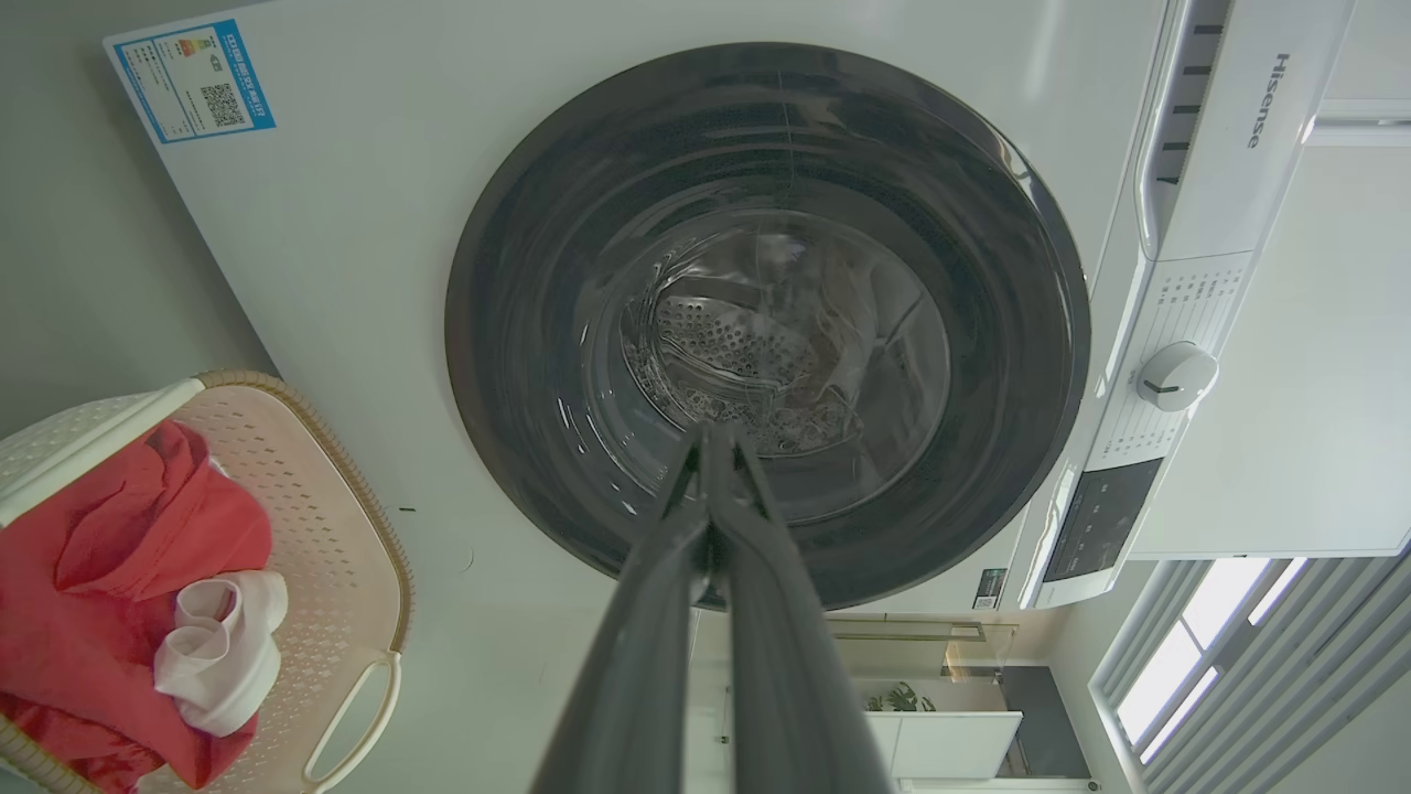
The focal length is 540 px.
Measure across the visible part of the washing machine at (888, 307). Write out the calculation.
Actual size: about 79.6 cm
Edge pixels: (244, 307), (1236, 307)
Apparent size = 1236 - 244 = 992 px
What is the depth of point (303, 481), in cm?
40.1
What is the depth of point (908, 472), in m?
0.444
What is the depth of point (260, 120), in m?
0.352
